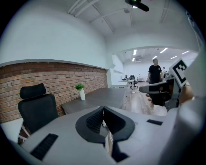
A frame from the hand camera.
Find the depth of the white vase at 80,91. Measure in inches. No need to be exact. Roughly 30 in
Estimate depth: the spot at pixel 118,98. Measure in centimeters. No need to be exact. Roughly 70 cm
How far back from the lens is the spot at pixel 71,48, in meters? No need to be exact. Roughly 0.67 m
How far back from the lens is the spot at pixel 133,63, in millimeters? Roughly 5226 mm
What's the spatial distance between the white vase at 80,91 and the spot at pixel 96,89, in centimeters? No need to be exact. Roughly 71 cm
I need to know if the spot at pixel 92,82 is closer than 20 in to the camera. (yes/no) No
